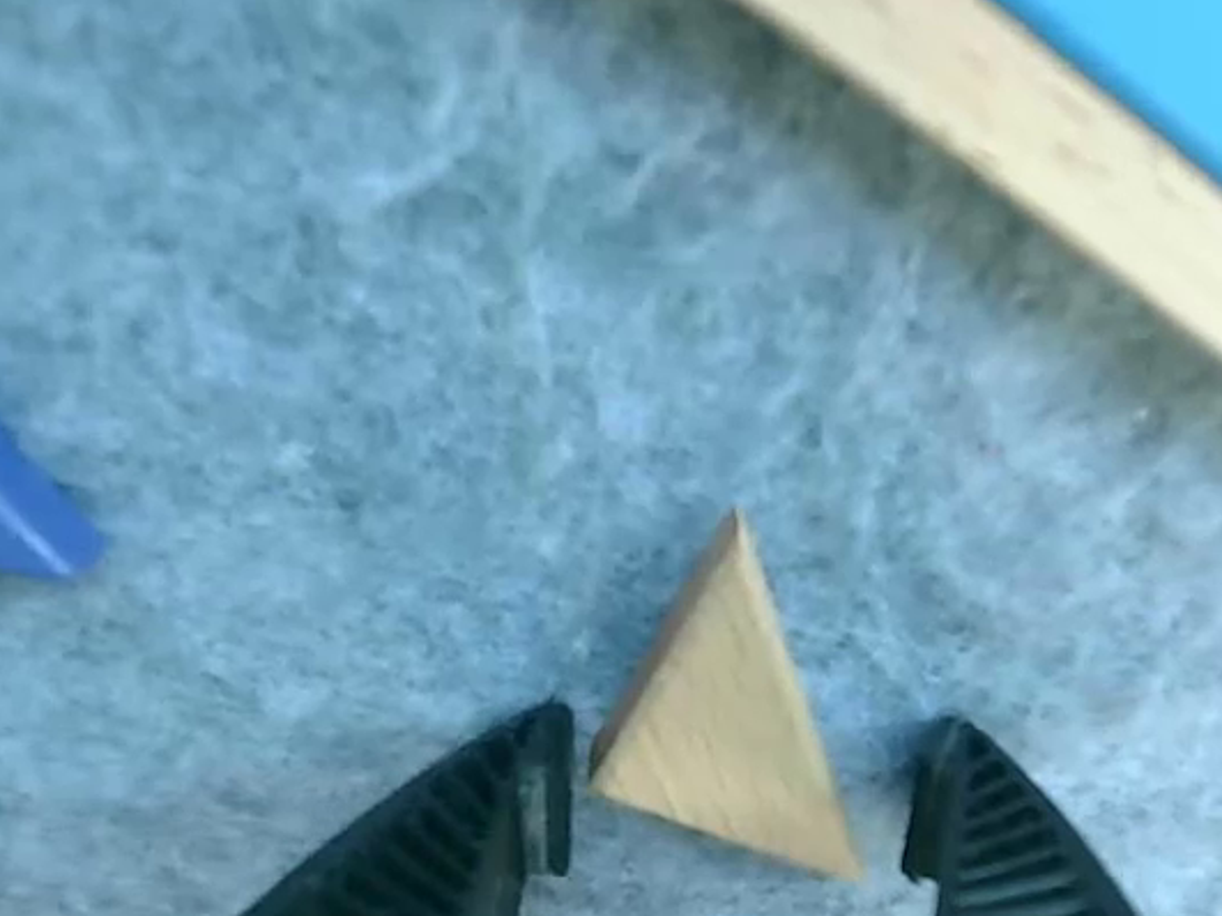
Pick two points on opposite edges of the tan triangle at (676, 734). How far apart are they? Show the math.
True size ≈ 2.3 cm
Edges: (591, 764), (802, 692)
Apparent size = √((802 − 591)² + (764 − 692)²) = 223 px
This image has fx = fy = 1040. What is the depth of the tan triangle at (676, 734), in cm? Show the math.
Depth = focal length × true size / apparent size = 1040 × 2.3 / 223 = 10.7 cm
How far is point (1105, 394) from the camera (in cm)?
9.8
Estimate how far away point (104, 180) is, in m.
0.086
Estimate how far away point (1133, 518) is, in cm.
10.3
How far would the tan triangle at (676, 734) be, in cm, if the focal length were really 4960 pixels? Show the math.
Depth = focal length × true size / apparent size = 4960 × 2.3 / 223 = 51.2 cm
